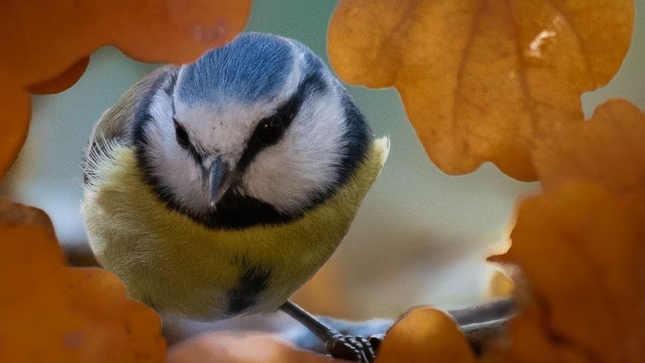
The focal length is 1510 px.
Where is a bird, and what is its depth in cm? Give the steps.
Location: (231, 183)
Opposite edges: (117, 277), (344, 88)
Apparent span = sqrt((344 - 117)^2 + (277 - 88)^2) = 295 px
Actual span ≈ 5.4 cm
Depth = focal length * actual span / apparent span = 1510 * 5.4 / 295 = 27.6 cm
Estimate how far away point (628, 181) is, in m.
0.139
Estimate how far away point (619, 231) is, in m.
0.133
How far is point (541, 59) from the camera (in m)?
0.149
